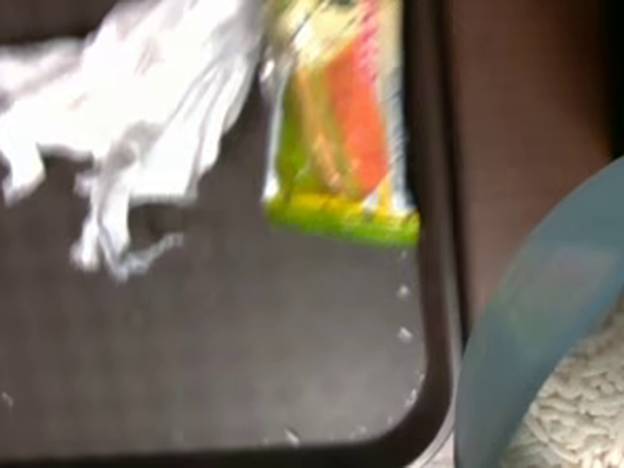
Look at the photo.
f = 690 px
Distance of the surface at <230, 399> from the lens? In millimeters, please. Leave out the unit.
276
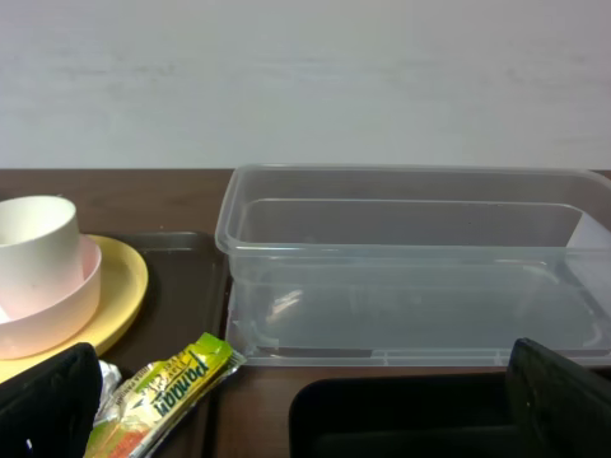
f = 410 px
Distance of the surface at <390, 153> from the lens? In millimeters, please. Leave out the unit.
610
